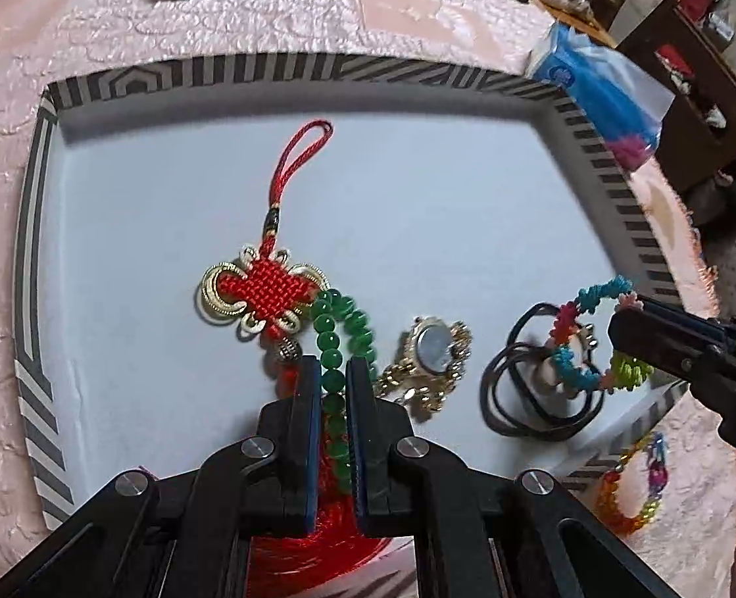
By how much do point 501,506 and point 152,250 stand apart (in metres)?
0.150

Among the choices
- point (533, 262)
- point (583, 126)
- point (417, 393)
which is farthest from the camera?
point (583, 126)

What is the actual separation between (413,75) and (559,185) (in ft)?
0.412

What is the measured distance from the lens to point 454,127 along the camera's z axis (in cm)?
23.3

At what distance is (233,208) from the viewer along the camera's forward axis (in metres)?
0.165

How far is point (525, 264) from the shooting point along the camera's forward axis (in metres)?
0.211

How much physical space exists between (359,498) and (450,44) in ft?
1.093

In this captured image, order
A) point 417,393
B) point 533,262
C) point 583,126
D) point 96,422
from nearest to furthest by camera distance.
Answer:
1. point 96,422
2. point 417,393
3. point 533,262
4. point 583,126

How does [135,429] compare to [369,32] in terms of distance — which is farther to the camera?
[369,32]

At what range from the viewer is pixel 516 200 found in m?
0.227

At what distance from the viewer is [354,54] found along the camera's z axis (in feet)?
0.587

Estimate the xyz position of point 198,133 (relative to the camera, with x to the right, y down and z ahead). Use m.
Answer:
(-0.081, -0.080, 0.172)

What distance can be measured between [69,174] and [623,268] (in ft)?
1.081

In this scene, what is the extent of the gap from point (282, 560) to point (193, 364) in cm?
7.9

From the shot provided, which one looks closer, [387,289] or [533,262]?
[387,289]

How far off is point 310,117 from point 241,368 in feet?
0.440

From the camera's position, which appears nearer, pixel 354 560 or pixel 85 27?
pixel 354 560

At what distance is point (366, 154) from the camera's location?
200 millimetres

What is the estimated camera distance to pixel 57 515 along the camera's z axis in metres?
0.079

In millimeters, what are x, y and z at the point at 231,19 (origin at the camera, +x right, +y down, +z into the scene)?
(-90, -191, 217)

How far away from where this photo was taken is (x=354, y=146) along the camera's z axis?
0.656 feet

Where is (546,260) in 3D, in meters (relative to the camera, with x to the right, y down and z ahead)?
(0.104, -0.021, 0.219)

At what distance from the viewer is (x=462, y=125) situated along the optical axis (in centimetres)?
23.6
